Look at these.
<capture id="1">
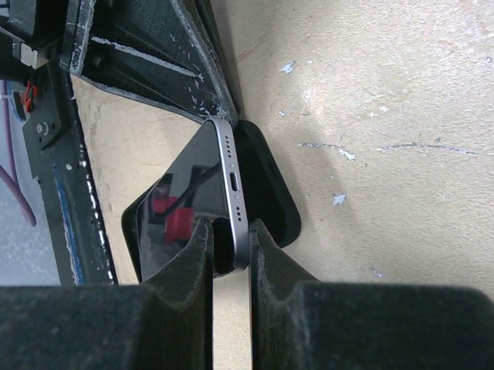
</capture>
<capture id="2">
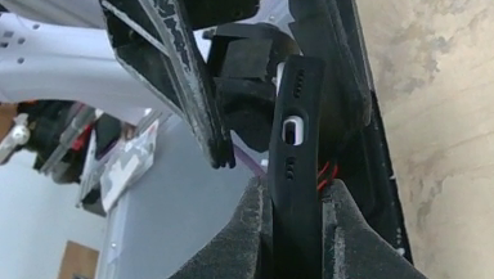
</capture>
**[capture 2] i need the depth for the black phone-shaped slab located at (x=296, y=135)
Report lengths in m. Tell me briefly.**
I'd say 0.138 m.

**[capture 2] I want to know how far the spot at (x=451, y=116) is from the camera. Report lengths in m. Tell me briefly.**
Estimated at 0.420 m.

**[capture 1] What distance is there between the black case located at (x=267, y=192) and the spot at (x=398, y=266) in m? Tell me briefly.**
About 0.069 m, straight-line.

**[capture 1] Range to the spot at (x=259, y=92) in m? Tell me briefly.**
0.184 m or so.

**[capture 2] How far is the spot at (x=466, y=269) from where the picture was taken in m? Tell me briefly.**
About 0.355 m from the camera.

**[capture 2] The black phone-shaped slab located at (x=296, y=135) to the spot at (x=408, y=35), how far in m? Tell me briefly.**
0.403 m

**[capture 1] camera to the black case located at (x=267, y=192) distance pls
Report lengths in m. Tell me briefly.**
About 0.175 m from the camera.

